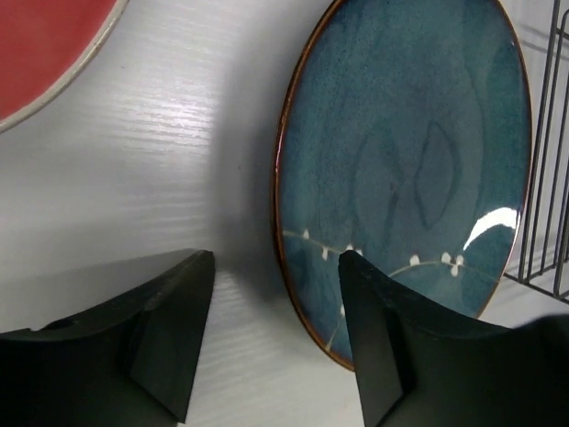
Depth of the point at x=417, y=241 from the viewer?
~21.5 cm

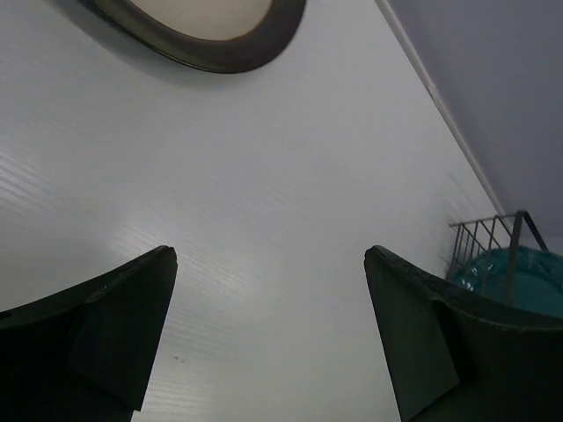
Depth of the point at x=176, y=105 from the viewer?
~25.3 cm

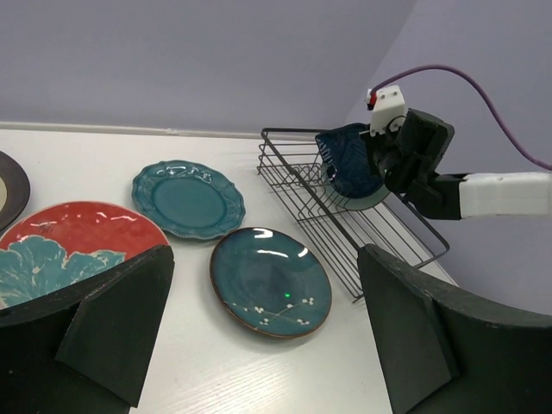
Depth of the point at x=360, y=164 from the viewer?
~71.9 cm

